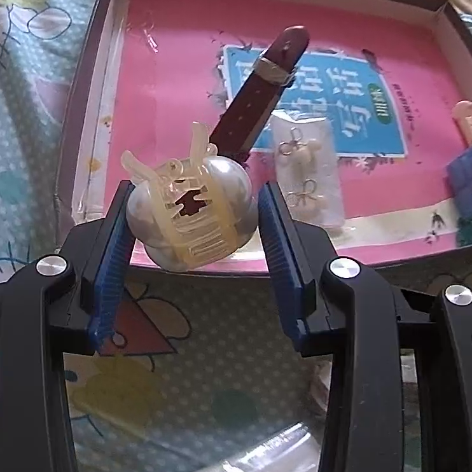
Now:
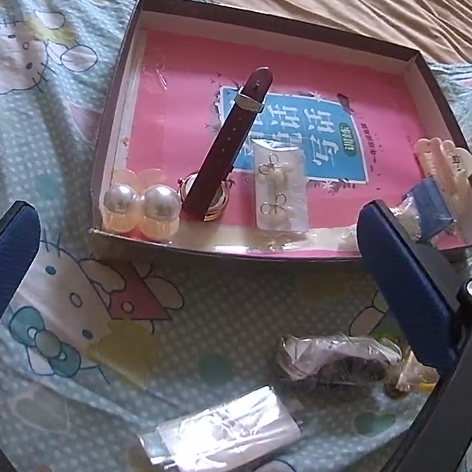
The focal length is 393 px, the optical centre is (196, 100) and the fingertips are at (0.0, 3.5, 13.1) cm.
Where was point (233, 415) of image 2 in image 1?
[258, 465]
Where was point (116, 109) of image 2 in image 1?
[93, 80]
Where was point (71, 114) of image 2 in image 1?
[37, 92]
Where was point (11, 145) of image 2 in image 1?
out of view
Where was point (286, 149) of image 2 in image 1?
[311, 121]
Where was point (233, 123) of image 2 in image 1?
[251, 95]
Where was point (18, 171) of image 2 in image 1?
out of view
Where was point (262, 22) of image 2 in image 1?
out of view
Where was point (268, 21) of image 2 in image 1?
out of view
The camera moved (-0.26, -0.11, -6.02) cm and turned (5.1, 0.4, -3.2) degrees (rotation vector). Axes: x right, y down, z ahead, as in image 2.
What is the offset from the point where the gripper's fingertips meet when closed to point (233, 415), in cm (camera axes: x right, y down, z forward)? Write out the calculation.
Match in image 1: (258, 465)
Lens distortion: too large to triangulate
Depth ≈ 15.5 cm
Right of the camera ≈ 1.9 cm
Down from the camera ≈ 16.5 cm
From the fingertips = (right, down, depth) − fingertips = (1.9, 16.5, 15.5) − (0.0, 3.5, 13.1) = (1.9, 13.0, 2.4) cm
Between the fingers? no
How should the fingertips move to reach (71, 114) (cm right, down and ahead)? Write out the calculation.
Match in image 1: (37, 92)
Lens distortion: too large to triangulate
Depth ≈ 26.9 cm
Right of the camera ≈ -8.9 cm
Down from the camera ≈ 1.0 cm
From the fingertips = (right, down, depth) − fingertips = (-8.9, 1.0, 26.9) − (0.0, 3.5, 13.1) = (-8.9, -2.5, 13.8) cm
Between the fingers? no
